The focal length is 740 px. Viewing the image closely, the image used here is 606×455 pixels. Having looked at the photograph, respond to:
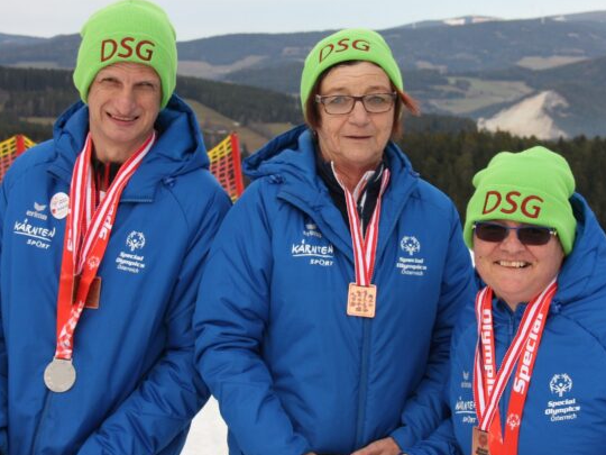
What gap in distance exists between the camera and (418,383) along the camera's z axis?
8.69 ft

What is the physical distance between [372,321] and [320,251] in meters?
0.29

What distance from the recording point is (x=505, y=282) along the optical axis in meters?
2.31

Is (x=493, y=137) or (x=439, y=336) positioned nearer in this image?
(x=439, y=336)

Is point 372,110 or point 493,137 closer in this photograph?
point 372,110

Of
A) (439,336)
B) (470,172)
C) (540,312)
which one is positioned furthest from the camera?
(470,172)

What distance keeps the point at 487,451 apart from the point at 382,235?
78cm

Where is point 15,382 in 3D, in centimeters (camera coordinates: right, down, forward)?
(-98, 53, 256)

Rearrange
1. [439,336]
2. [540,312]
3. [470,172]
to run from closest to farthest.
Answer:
[540,312] < [439,336] < [470,172]

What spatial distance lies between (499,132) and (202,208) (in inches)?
2188

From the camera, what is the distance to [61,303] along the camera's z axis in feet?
8.17

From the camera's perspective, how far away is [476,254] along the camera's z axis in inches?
94.0

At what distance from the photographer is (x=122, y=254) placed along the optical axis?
2549mm

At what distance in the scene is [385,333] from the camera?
8.03 ft

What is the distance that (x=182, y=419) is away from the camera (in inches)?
104

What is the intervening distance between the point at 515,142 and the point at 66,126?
53341mm

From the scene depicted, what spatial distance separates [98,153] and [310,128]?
0.76 meters

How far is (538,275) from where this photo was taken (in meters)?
2.27

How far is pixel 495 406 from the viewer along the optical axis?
7.58ft

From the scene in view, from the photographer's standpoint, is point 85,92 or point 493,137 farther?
point 493,137

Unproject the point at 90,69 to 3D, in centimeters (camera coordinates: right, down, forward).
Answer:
(-72, -54, 256)

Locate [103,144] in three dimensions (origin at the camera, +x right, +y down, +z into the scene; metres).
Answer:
(-0.70, -0.29, 2.64)

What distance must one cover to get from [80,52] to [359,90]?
3.26ft
